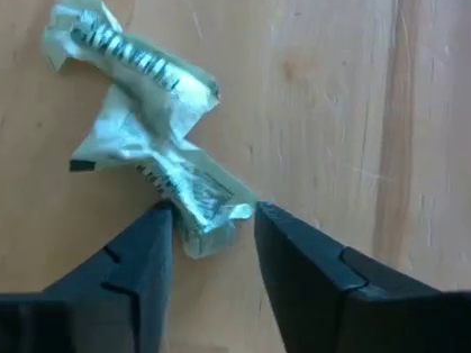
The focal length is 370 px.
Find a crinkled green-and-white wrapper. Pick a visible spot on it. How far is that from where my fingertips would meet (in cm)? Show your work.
Where the fingertips would meet: at (222, 221), depth: about 10.9 cm
Crinkled green-and-white wrapper: at (162, 94), depth: about 9.8 cm
Ahead = object depth - fingertip depth = 9.8 - 10.9 = -1.1 cm
Right of the fingertips: about -1.7 cm
Down from the fingertips: about -3.6 cm
Distance = sqrt(ahead^2 + right^2 + down^2) = sqrt((-1.1)^2 + (-1.7)^2 + (-3.6)^2) = 4.1 cm
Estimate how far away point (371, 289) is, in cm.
6.1
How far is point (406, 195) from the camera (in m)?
0.120
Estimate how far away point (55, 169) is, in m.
0.107
